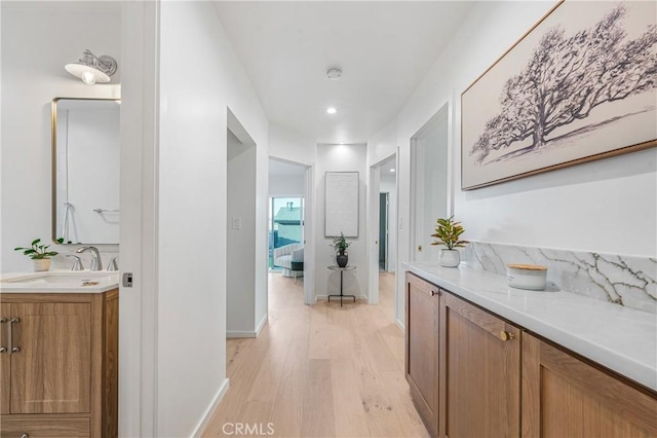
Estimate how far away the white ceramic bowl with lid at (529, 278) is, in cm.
101.4
